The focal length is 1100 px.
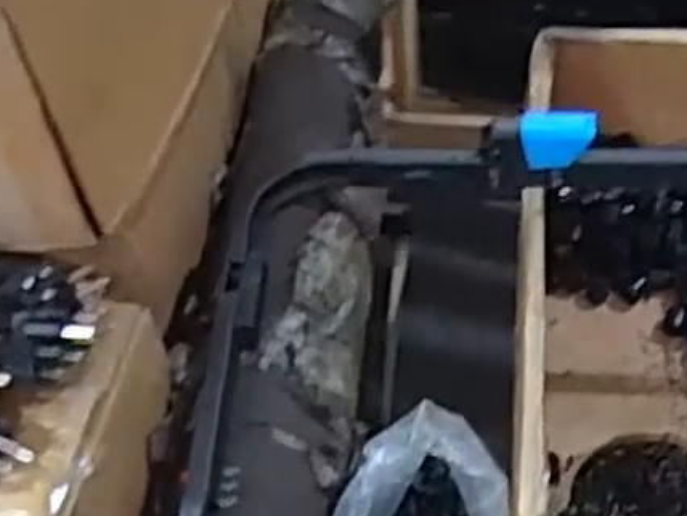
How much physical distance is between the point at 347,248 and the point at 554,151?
0.176 meters

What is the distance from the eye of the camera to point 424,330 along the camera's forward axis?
107.8cm

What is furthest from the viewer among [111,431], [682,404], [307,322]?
[682,404]

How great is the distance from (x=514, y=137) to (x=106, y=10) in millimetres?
297

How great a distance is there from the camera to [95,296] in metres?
0.730

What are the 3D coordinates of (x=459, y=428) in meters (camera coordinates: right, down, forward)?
(0.084, 0.123, 0.787)

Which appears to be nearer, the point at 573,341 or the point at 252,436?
the point at 252,436

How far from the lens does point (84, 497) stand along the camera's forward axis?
65.8 centimetres

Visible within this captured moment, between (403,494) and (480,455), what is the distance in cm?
6.2

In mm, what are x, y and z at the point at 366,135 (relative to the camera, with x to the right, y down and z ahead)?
(21, -103, 960)

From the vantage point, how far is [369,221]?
0.921m

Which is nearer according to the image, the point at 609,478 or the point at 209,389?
the point at 209,389

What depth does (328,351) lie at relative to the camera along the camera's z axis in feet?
2.689

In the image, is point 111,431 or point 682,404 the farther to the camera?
point 682,404

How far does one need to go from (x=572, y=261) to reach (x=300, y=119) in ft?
0.940

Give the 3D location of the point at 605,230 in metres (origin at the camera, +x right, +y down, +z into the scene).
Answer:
(0.248, -0.027, 1.027)

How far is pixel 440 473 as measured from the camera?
80.0 cm

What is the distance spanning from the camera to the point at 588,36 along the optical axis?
1.021 metres

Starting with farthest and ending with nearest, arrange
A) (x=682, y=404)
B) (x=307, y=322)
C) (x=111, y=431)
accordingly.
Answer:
(x=682, y=404) > (x=307, y=322) > (x=111, y=431)

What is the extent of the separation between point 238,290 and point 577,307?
366 millimetres

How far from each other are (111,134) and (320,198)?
0.173 metres

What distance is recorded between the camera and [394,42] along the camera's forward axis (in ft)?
5.166

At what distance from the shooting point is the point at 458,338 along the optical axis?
3.482 ft
